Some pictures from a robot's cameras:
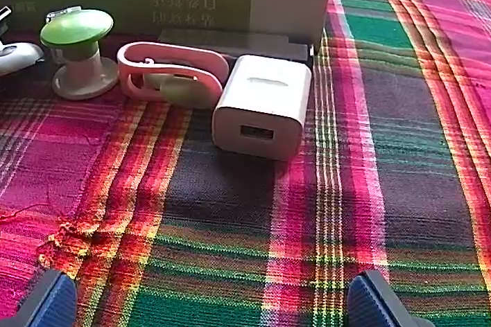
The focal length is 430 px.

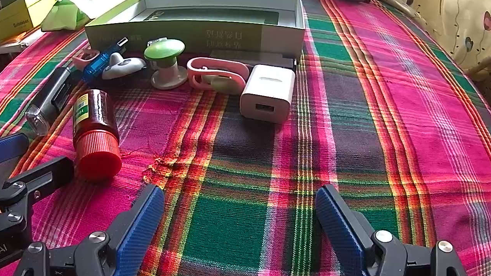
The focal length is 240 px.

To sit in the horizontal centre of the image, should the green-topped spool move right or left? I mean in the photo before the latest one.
right
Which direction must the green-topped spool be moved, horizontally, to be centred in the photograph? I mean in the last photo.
right
